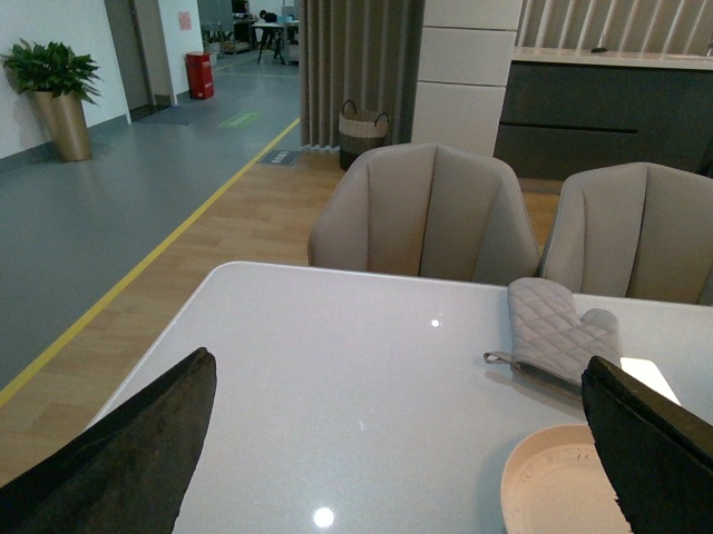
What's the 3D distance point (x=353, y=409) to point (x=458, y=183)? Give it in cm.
50.1 centimetres
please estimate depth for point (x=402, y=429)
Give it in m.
0.508 metres
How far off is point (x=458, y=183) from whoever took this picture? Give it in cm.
84.7 centimetres
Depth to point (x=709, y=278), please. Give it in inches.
32.8 inches
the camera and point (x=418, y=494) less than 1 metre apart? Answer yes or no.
yes
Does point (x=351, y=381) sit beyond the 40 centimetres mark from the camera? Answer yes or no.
yes
